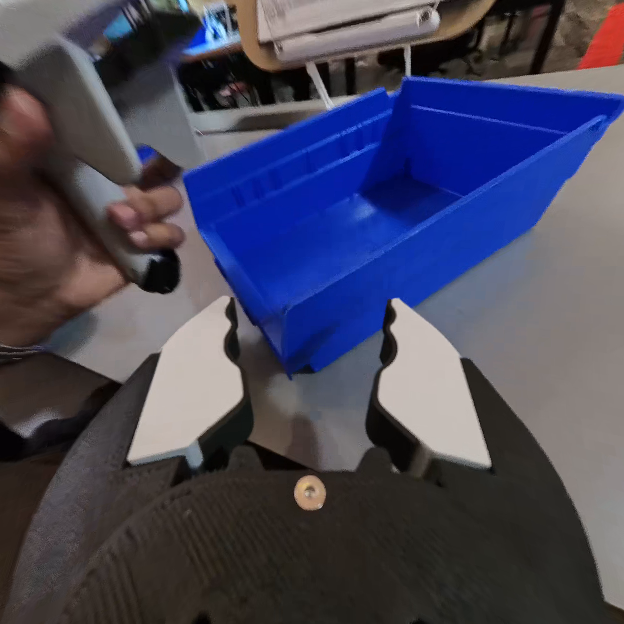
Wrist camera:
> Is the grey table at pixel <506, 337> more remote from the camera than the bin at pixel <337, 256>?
no
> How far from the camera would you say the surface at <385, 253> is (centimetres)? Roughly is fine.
approx. 14cm
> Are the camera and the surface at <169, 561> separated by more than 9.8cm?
no
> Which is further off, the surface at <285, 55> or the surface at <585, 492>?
the surface at <285, 55>
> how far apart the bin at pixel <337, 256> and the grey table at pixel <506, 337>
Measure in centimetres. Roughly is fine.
approx. 17cm
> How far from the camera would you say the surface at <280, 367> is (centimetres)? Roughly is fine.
approx. 22cm
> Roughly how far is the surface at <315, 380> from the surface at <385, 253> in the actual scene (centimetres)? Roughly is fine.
approx. 11cm
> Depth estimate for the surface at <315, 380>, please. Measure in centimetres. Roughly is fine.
approx. 20cm
